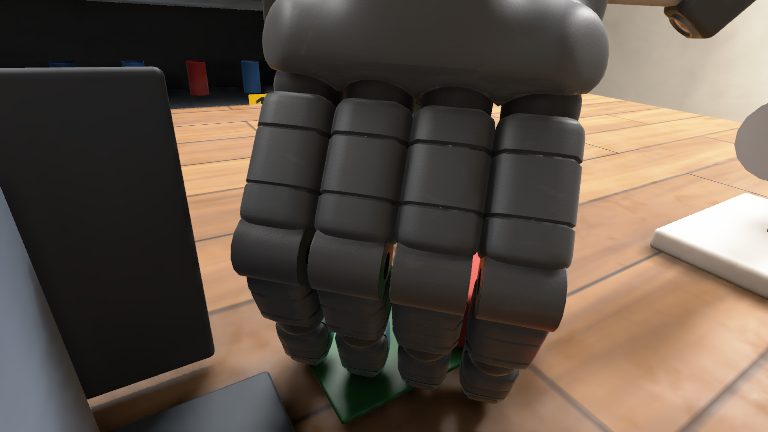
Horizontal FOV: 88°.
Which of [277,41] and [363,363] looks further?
[363,363]

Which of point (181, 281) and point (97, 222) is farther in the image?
point (181, 281)

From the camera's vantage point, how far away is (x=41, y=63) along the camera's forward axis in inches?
62.94

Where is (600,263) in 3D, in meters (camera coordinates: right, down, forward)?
(0.165, 0.036, 0.304)

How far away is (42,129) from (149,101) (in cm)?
3.2

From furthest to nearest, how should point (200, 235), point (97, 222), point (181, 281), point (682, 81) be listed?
point (682, 81) → point (200, 235) → point (181, 281) → point (97, 222)

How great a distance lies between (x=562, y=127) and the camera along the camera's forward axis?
0.410 ft

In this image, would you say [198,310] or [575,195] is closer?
[575,195]

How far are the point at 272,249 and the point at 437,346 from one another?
7.0 cm

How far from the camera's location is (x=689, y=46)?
294.7cm

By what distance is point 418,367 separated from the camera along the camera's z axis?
0.553ft

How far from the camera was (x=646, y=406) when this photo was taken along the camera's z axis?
19.0 centimetres

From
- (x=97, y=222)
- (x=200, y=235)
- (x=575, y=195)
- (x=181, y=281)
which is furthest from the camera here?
(x=200, y=235)

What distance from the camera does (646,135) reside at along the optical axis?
690 millimetres

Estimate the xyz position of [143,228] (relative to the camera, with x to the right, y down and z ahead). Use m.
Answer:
(-0.093, 0.005, 0.154)

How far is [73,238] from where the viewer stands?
0.143m

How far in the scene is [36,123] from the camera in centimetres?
12.5

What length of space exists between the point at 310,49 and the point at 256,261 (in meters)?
0.073

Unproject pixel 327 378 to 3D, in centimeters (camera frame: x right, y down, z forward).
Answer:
(-2.7, 7.8, 19.2)

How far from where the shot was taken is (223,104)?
162.3 cm

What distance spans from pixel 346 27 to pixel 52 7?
2.054 m

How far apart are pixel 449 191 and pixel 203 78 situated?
178.9 cm

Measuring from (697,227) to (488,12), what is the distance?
1.043 ft
